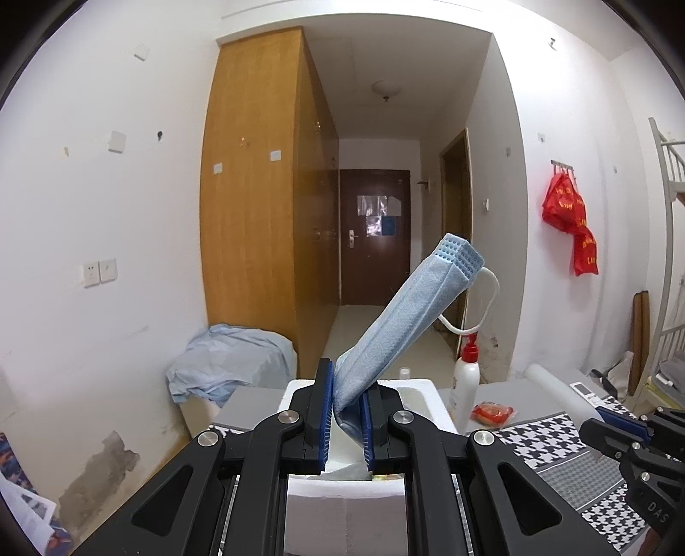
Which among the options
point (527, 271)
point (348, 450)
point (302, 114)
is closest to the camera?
point (348, 450)

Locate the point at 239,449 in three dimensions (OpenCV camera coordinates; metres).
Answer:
(-0.033, 0.047, 0.068)

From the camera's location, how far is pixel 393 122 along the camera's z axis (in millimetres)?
2789

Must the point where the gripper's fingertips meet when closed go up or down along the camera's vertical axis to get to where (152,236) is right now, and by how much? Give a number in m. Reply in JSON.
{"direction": "up", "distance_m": 0.318}

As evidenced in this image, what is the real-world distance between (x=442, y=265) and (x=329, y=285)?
2.73 metres

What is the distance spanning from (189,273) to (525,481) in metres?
1.56

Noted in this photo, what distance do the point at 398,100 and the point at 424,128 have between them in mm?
864

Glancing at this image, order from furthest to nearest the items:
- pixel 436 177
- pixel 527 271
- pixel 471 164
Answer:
pixel 436 177
pixel 471 164
pixel 527 271

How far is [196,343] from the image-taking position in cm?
130.2

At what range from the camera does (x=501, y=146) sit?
4.142 feet

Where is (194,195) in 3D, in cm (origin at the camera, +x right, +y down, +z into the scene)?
(-86.9, -59.1, 126.1)

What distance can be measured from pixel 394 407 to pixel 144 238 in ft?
4.18

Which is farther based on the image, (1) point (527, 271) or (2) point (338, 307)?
(2) point (338, 307)

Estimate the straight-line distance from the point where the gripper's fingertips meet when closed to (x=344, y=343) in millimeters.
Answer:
2535

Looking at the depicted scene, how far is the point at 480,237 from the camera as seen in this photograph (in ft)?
5.85

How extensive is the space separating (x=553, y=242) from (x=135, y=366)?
220.1 cm

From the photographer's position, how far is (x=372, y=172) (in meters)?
3.55

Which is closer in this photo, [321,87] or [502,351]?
[502,351]

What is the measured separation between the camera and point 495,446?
0.194 ft

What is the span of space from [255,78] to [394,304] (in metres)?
1.76

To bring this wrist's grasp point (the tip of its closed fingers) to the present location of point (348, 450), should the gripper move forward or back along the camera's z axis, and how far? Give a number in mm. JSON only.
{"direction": "forward", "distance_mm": 194}

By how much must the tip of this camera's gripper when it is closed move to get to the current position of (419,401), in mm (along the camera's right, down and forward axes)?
(88, 89, 156)

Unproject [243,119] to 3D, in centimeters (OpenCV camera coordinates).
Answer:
(-58.5, -103.6, 119.1)

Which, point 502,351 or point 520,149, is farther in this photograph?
point 502,351

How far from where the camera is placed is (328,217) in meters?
2.72

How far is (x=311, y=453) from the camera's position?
0.07m

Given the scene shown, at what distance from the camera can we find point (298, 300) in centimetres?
150.4
